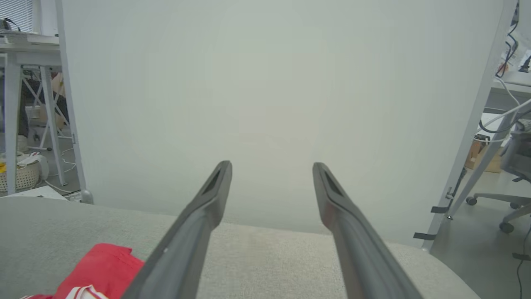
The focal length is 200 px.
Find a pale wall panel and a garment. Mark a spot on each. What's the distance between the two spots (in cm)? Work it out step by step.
Pale wall panel: pixel (266, 104), depth ≈ 52.5 cm
Garment: pixel (99, 268), depth ≈ 25.1 cm
Gap in the image plane ≈ 34.2 cm
Depth gap = 52.5 - 25.1 = 27.4 cm
Straight-line distance = √(gap in the image plane² + depth gap²) = √(34.2² + 27.4²) = 43.8 cm
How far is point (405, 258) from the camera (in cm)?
38.3
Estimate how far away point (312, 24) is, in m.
0.464
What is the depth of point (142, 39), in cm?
53.3
